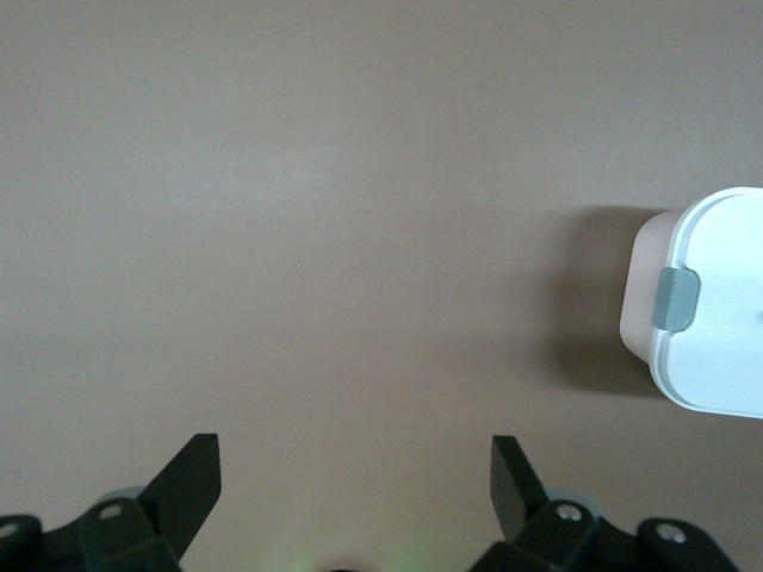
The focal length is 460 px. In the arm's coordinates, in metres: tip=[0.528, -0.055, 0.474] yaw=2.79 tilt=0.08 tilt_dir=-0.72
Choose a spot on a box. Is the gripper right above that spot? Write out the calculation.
Box: pixel (702, 317)
Going straight down, the gripper lands at: (405, 317)
Error right in the image ≈ 0.299 m
Error up in the image ≈ 0.015 m
Image right, in the arm's axes = (cos(yaw), sin(yaw)) = (cos(2.79), sin(2.79)) = (-0.939, 0.344)
Image up, in the arm's axes = (-sin(yaw), cos(yaw)) = (-0.344, -0.939)
Move = error right * image right + error up * image up = 0.299 * (-0.939, 0.344) + 0.015 * (-0.344, -0.939) = (-0.286, 0.089) m
Goal = tip + move = (0.528, -0.055) + (-0.286, 0.089) = (0.242, 0.034) m
Distance to move = sqrt((-0.286)^2 + 0.089^2) = 0.300 m
Lined up (within 0.02 m)? 0.300 >= 0.02, so no
